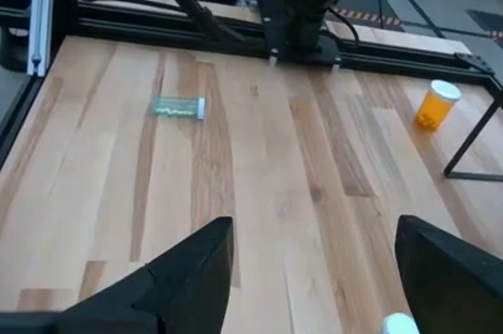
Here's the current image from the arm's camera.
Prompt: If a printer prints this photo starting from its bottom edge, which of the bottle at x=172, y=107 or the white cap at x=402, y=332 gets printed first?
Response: the white cap

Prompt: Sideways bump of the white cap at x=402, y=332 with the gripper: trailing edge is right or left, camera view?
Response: left

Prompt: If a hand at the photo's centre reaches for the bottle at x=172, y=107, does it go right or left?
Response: left

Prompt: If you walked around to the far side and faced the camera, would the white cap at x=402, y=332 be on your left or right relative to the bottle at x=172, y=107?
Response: left

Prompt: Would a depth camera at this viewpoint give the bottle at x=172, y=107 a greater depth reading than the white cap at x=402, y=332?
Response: yes

